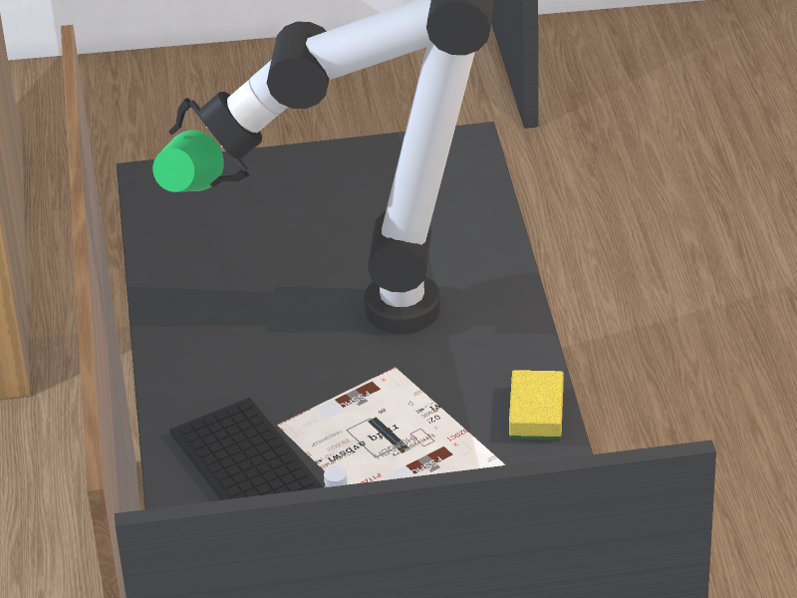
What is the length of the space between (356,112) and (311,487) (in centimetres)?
206.0

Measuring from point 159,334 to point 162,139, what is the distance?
1649 mm

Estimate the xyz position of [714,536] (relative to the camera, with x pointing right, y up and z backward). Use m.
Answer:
(0.554, -0.416, -4.307)

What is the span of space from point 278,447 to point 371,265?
1.058 feet

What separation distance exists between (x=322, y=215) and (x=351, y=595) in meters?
1.293

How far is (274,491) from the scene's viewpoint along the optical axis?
3.427m

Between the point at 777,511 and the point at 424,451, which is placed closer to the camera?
the point at 424,451

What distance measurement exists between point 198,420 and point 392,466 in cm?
29.4

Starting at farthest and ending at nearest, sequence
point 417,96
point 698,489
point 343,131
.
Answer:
1. point 343,131
2. point 417,96
3. point 698,489

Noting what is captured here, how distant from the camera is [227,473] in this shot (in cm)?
345.9

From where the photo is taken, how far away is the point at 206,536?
2655 millimetres

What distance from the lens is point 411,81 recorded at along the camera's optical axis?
17.908 feet

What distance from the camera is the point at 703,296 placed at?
4.828 meters

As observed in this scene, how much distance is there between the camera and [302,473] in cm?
344.9

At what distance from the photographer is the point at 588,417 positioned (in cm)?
456.5

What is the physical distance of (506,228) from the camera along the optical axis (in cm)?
390.0

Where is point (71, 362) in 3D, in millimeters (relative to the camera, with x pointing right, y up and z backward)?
(-632, -122, -4747)

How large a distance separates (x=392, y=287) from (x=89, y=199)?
484mm

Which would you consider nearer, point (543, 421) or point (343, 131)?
point (543, 421)

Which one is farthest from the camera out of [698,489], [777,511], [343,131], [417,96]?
[343,131]

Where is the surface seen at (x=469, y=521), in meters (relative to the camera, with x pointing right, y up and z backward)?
(0.078, -0.244, -2.696)

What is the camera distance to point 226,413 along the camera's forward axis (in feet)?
11.680
